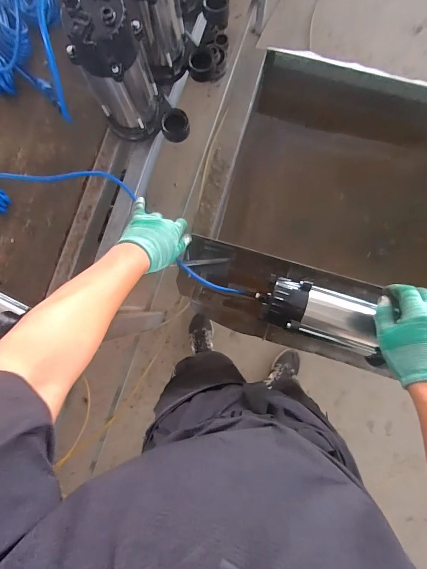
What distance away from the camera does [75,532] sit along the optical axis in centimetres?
19.9

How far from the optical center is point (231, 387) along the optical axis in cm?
50.7

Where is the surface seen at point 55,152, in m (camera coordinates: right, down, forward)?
(-0.340, -0.284, 0.648)

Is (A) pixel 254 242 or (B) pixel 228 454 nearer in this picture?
(B) pixel 228 454

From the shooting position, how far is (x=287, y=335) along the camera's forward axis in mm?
590

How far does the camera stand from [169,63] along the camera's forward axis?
57.7cm

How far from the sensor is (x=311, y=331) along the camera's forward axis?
1.692 ft

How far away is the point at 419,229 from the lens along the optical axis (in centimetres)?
75.1

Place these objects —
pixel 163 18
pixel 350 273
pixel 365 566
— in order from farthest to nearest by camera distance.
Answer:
pixel 350 273 → pixel 163 18 → pixel 365 566

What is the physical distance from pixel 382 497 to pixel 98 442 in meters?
1.182

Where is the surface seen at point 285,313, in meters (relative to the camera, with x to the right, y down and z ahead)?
(0.121, 0.048, 0.512)

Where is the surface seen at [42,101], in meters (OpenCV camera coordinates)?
(-0.364, -0.389, 0.640)

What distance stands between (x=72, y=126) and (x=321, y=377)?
1242mm

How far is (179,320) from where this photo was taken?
1.392 metres

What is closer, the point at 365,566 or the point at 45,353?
the point at 365,566

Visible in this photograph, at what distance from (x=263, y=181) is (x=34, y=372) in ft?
2.392

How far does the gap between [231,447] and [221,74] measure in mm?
1568

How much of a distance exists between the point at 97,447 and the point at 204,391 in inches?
37.20

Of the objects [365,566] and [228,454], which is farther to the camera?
[228,454]

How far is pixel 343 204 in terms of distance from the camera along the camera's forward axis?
31.18 inches

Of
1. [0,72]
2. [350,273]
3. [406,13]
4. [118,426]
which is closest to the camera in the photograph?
[0,72]

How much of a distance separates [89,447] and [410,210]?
4.491 feet

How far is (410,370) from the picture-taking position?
1.279 feet
